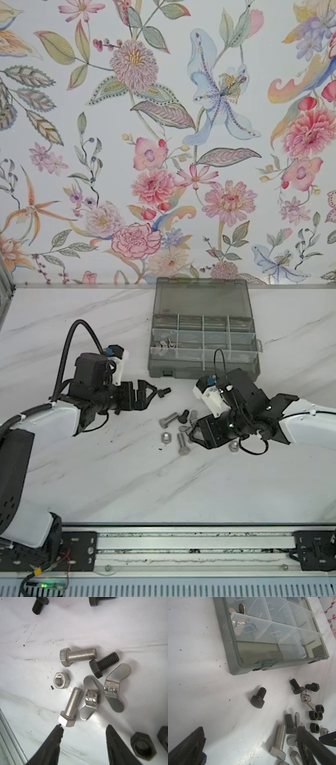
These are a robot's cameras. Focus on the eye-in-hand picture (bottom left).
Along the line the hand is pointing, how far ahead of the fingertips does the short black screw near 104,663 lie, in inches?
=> 1.8 in.
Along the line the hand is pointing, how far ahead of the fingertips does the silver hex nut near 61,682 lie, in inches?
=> 2.8 in.
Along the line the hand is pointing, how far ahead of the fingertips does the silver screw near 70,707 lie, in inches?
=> 1.5 in.
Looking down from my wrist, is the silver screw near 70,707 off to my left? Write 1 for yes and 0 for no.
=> 1
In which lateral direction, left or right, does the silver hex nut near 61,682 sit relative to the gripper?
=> Left.
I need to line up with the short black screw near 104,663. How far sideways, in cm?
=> Right: 2.8 cm.
